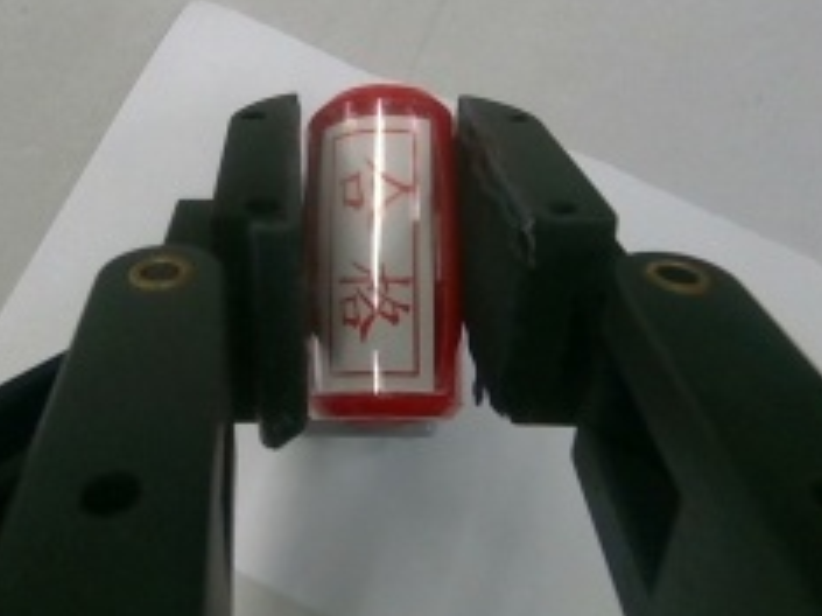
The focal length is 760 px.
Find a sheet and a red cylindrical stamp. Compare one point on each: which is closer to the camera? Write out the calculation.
Sheet: pixel (162, 131), depth ≈ 16.0 cm
Red cylindrical stamp: pixel (379, 166), depth ≈ 10.6 cm
Depths: 10.6 < 16.0
Closer to the camera: red cylindrical stamp
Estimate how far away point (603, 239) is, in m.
0.082
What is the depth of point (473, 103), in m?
0.111
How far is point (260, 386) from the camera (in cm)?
9.0
